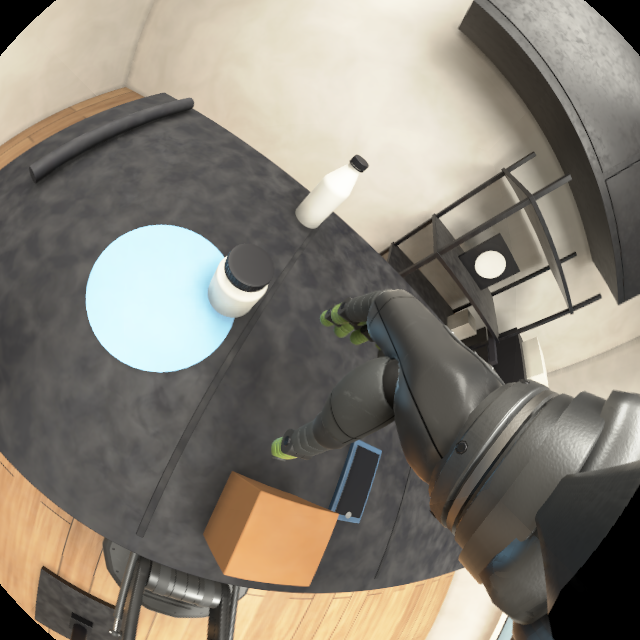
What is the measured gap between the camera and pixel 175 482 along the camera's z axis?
214 mm

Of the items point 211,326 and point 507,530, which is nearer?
point 507,530

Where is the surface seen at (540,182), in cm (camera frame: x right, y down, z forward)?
(131.5, -82.0, 91.2)

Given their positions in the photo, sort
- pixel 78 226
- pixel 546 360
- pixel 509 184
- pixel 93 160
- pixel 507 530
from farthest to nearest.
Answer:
pixel 546 360 > pixel 509 184 > pixel 93 160 > pixel 78 226 > pixel 507 530

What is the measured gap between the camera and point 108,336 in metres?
0.223

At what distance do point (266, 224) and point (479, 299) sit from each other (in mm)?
1343

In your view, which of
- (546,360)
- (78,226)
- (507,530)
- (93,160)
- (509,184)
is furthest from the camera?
(546,360)

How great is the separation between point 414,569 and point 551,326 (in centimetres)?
230.5

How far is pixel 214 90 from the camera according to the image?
1101 millimetres

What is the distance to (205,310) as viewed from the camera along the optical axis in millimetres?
313

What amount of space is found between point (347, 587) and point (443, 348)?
487mm

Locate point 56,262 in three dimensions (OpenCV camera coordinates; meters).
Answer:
(-0.353, -0.077, 0.194)

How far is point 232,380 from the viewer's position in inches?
12.05

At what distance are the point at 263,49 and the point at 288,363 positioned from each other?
1780 mm

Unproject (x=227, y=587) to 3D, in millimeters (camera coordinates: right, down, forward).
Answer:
(-281, 813, 404)

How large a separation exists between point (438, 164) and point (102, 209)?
5.091 feet

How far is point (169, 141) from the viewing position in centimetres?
35.8

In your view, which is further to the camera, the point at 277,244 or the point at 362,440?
the point at 277,244

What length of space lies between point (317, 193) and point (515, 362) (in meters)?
1.624

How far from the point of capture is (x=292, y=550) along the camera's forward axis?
6.74 inches

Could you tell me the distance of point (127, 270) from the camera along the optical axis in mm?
259

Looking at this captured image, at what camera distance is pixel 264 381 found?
33.2cm

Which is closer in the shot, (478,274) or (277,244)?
(277,244)
